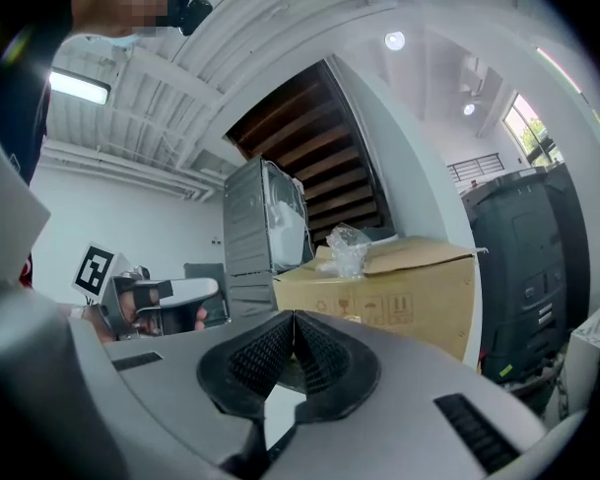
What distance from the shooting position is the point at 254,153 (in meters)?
1.617

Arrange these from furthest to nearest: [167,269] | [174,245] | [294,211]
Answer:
1. [174,245]
2. [167,269]
3. [294,211]

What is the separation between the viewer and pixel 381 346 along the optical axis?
6.2cm

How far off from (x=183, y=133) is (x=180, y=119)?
0.196 metres

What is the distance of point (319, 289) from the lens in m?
0.356

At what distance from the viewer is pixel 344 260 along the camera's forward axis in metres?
0.454

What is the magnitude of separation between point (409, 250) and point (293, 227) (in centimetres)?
73.2

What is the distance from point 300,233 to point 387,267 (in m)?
0.821

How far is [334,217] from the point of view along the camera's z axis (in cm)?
221.1

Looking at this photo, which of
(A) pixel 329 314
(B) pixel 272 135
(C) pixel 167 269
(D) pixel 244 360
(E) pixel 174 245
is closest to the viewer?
(D) pixel 244 360

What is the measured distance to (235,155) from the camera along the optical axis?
5.292 feet

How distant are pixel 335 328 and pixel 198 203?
2.878 metres

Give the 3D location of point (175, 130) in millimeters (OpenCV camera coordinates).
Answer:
(-1496, -1301, 1212)

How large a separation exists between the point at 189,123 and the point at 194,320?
2.106 metres

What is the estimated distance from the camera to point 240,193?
39.96 inches

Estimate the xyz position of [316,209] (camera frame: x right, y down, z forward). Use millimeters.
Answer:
(247, -450, 2149)

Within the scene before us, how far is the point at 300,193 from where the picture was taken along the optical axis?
1.295 meters

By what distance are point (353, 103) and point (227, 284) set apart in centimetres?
217.3

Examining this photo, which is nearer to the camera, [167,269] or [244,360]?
[244,360]

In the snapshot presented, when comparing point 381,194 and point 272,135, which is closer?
point 272,135

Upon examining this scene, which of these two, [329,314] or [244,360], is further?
[329,314]

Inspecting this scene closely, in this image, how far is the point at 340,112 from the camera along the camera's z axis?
3.857ft

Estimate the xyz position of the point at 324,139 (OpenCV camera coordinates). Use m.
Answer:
(0.268, -1.089, 1.411)
